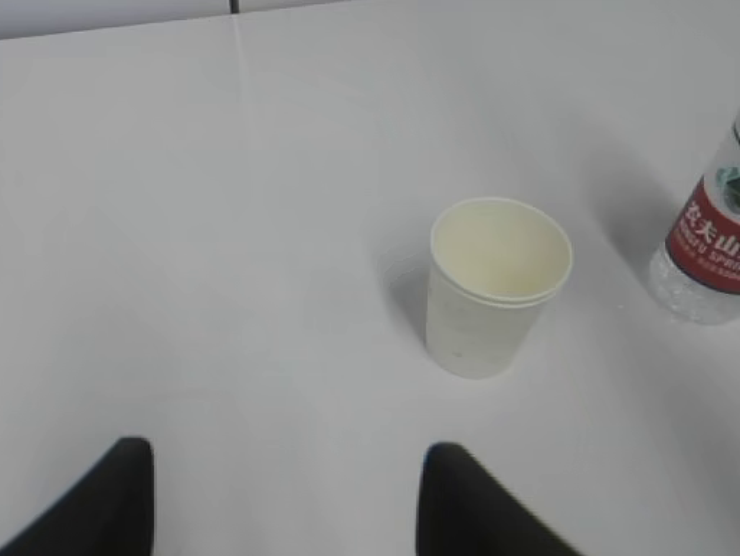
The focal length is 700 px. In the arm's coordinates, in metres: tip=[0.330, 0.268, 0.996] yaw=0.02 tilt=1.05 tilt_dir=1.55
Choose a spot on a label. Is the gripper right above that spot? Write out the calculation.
Label: pixel (703, 239)
Going straight down, the gripper lands: below the picture
Offset right in the picture ≈ 0.221 m
Offset up in the picture ≈ 0.204 m
Picture right, in the arm's axes = (cos(yaw), sin(yaw)) = (cos(0.02), sin(0.02)) = (1.000, 0.020)
Picture up, in the arm's axes = (-sin(yaw), cos(yaw)) = (-0.020, 1.000)
Move = offset right × picture right + offset up × picture up = 0.221 × (1.000, 0.020) + 0.204 × (-0.020, 1.000) = (0.217, 0.208) m
New position = tip + move = (0.330, 0.268) + (0.217, 0.208) = (0.547, 0.476) m
Length of the move = √(0.217² + 0.208²) = 0.301 m
Lined up (within 0.02 m)? 0.301 ≥ 0.02, so no
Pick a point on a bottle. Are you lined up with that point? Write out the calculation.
Bottle: pixel (693, 278)
Going straight down, the gripper lands: below the picture
Offset right in the picture ≈ 0.227 m
Offset up in the picture ≈ 0.197 m
Picture right, in the arm's axes = (cos(yaw), sin(yaw)) = (cos(0.02), sin(0.02)) = (1.000, 0.020)
Picture up, in the arm's axes = (-sin(yaw), cos(yaw)) = (-0.020, 1.000)
Move = offset right × picture right + offset up × picture up = 0.227 × (1.000, 0.020) + 0.197 × (-0.020, 1.000) = (0.223, 0.202) m
New position = tip + move = (0.330, 0.268) + (0.223, 0.202) = (0.553, 0.470) m
Length of the move = √(0.223² + 0.202²) = 0.301 m
Lined up (within 0.02 m)? 0.301 ≥ 0.02, so no
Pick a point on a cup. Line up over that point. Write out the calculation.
Cup: pixel (501, 254)
Going straight down, the gripper lands: below the picture
Offset right in the picture ≈ 0.117 m
Offset up in the picture ≈ 0.191 m
Picture right, in the arm's axes = (cos(yaw), sin(yaw)) = (cos(0.02), sin(0.02)) = (1.000, 0.020)
Picture up, in the arm's axes = (-sin(yaw), cos(yaw)) = (-0.020, 1.000)
Move = offset right × picture right + offset up × picture up = 0.117 × (1.000, 0.020) + 0.191 × (-0.020, 1.000) = (0.113, 0.193) m
New position = tip + move = (0.330, 0.268) + (0.113, 0.193) = (0.443, 0.461) m
Length of the move = √(0.113² + 0.193²) = 0.224 m
Lined up before the move (within 0.02 m)? 0.224 ≥ 0.02, so no
